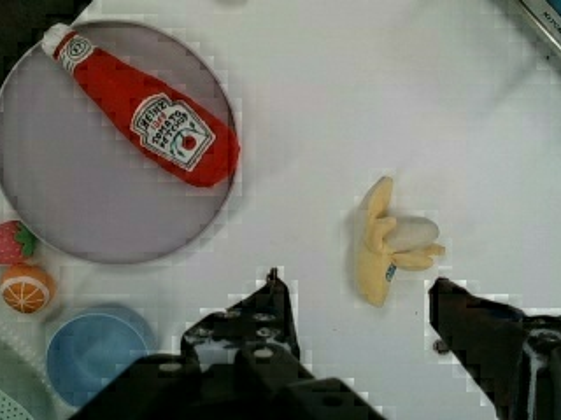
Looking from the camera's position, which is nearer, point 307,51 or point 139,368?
point 139,368

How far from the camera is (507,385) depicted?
0.136m

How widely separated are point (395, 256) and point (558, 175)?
0.197 metres

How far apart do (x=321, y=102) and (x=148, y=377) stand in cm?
50.6

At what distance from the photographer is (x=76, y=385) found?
1.795ft

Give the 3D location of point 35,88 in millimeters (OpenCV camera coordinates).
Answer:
(-252, -126, 548)

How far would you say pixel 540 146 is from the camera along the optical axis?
593 millimetres

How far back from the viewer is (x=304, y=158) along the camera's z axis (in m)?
0.579

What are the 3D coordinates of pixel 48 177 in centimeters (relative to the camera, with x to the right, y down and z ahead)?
(-24.6, -3.4, 56.4)

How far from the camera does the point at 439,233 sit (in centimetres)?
59.1

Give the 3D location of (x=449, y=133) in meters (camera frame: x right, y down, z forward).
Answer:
(0.181, -0.082, 0.587)

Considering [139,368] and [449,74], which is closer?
[139,368]

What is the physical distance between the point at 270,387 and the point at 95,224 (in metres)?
0.513

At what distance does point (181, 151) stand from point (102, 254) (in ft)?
0.480

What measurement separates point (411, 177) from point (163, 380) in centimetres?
51.9

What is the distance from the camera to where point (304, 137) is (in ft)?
1.898

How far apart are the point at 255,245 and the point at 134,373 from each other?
47.8cm

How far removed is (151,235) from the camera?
1.866ft

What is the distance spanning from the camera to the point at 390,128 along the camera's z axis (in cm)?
58.4

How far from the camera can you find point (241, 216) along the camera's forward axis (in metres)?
0.577
